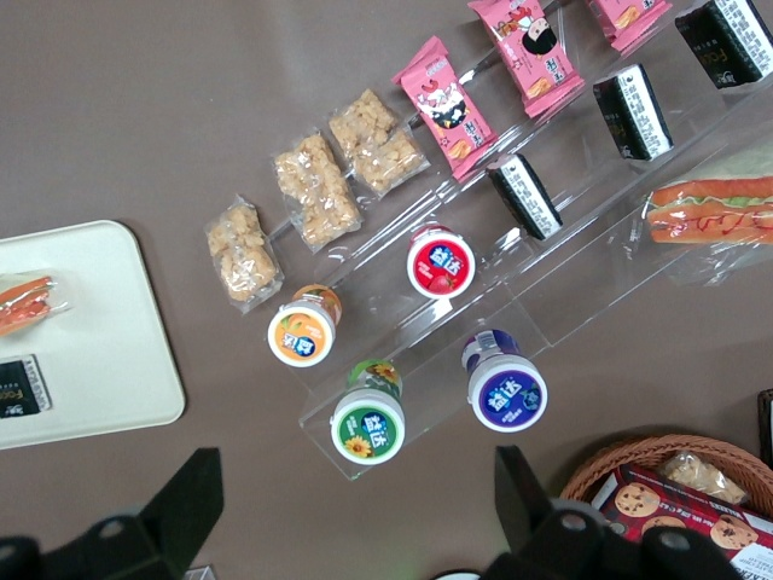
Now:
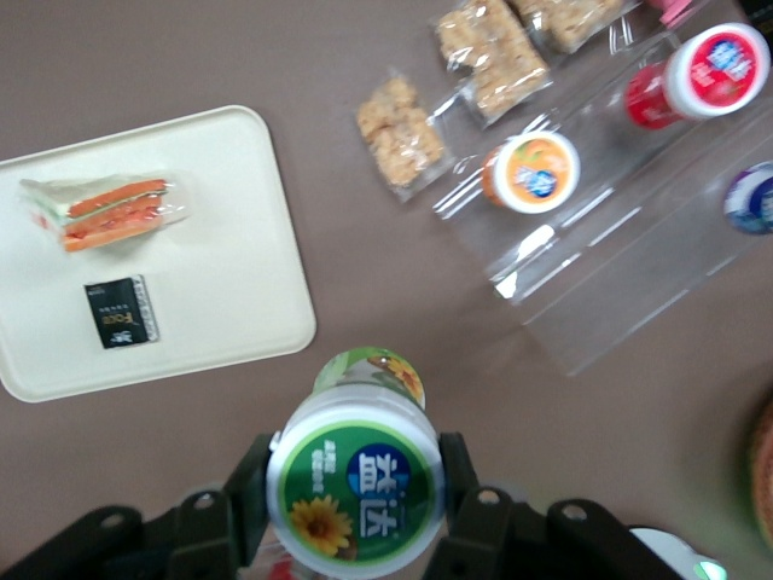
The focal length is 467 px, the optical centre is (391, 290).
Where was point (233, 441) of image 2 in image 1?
[121, 492]
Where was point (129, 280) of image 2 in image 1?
[20, 362]
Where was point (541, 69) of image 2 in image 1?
[348, 215]
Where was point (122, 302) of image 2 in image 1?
[13, 381]
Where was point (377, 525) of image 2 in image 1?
out of view
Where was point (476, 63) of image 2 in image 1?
[302, 201]
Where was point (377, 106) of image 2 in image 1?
[222, 231]
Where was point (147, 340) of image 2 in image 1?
[39, 410]
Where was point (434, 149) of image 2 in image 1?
[264, 274]
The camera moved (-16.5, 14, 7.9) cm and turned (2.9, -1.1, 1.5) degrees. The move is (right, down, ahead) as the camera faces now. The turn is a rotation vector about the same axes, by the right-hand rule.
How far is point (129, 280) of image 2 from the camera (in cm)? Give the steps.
Same point in image 1: (20, 362)
Lens distortion: small
Corrected for the turn = (20, 362) rotated by (-2.9, 1.1, -1.5) degrees = (33, 395)
Shift in y = 395 - 280 = 115 px
Pixels from centre = 395 - 290 = 105 px
Depth = (focal length · move down - pixels from centre · move ahead) / shift = (467 · 14 - 105 · 7.9) / 115 = (6538 - 829.5) / 115 = 5708.5 / 115 = 49.6 cm
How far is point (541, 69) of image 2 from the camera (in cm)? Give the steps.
Same point in image 1: (348, 215)
Lens distortion: small
Corrected for the turn = (348, 215) rotated by (-2.9, 1.1, -1.5) degrees = (356, 240)
Shift in x = 356 - 541 = -185 px
Pixels from centre = 356 - 391 = -35 px
Depth = (focal length · move right - pixels from centre · move ahead) / shift = (467 · (-16.5) - (-35) · 7.9) / (-185) = (-7705.5 - (-276.5)) / (-185) = -7429 / (-185) = 40.2 cm
